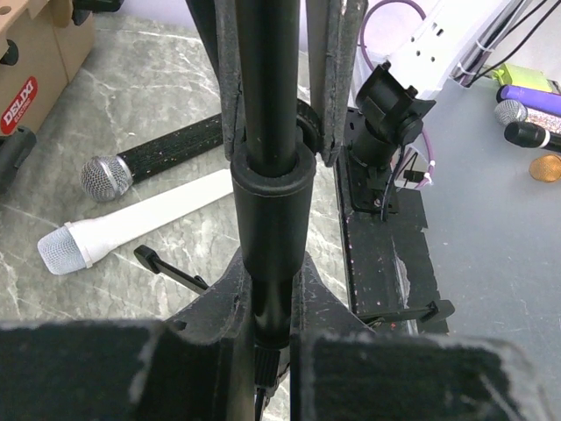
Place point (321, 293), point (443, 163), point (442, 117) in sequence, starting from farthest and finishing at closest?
point (442, 117)
point (443, 163)
point (321, 293)

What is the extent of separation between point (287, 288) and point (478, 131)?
0.69 meters

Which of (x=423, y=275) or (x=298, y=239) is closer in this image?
(x=298, y=239)

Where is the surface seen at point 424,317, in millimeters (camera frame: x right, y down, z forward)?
(172, 128, 441)

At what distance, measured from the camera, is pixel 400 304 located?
1.484 ft

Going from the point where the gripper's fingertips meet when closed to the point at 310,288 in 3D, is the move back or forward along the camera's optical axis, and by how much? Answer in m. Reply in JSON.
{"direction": "back", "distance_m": 0.047}

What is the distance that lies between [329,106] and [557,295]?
579mm

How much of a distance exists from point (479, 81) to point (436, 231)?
0.43 metres

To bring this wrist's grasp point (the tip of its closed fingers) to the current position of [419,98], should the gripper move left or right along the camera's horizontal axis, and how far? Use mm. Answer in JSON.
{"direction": "right", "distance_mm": 162}

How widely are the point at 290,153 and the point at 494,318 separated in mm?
500

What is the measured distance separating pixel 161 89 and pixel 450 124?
492 mm

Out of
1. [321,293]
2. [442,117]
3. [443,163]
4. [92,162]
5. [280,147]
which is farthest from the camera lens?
[442,117]

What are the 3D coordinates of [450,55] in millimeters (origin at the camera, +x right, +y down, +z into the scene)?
(184, -168, 401)

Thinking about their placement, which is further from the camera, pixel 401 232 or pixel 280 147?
pixel 401 232

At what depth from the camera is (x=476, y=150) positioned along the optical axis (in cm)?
64.3

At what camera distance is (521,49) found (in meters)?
0.81

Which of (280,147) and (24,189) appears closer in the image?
(280,147)

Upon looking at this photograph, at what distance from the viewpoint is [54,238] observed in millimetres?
364

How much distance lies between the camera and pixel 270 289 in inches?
4.22

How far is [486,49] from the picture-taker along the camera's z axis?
0.70 meters

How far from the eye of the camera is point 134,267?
1.349 ft

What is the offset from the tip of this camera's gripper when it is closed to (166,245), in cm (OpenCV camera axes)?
(-12.9, 2.1, 28.4)

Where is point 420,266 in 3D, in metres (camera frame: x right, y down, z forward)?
(0.183, 0.073, 0.486)

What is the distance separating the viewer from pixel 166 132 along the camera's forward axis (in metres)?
0.52

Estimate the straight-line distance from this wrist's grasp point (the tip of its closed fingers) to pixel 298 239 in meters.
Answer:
0.06

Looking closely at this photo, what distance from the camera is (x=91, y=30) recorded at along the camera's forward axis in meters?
0.54

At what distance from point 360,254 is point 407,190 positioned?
0.471 ft
